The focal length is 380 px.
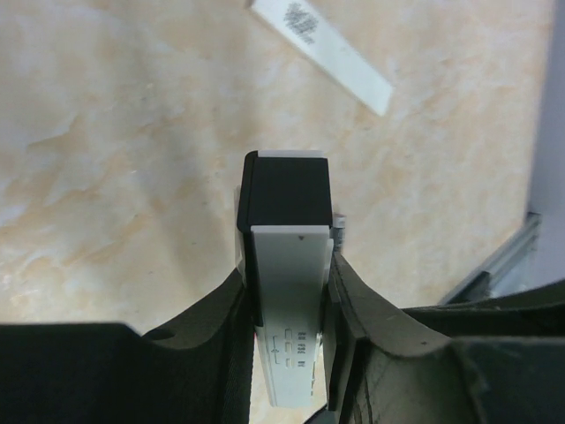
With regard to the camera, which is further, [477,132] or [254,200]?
[477,132]

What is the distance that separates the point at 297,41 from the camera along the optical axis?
253mm

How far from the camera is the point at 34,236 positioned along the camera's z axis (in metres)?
0.184

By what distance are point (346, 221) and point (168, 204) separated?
0.165 m

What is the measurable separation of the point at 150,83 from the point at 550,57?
614mm

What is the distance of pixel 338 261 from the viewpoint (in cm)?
13.5

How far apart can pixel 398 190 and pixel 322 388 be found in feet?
0.683

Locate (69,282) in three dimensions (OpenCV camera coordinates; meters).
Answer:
(-0.110, 0.036, 0.199)

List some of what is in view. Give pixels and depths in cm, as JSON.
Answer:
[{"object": "white flat strip", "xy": [323, 55], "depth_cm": 27.0}]

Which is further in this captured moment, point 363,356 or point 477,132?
point 477,132

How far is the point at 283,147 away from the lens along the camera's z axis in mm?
267

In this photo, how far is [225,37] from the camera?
0.724 feet

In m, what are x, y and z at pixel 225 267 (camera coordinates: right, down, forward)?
(-0.038, 0.037, 0.261)

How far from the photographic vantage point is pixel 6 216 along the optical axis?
0.175 meters

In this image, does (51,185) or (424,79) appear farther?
(424,79)

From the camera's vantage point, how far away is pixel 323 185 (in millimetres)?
99

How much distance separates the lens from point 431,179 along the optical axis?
1.345 ft

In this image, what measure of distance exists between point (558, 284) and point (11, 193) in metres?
0.267
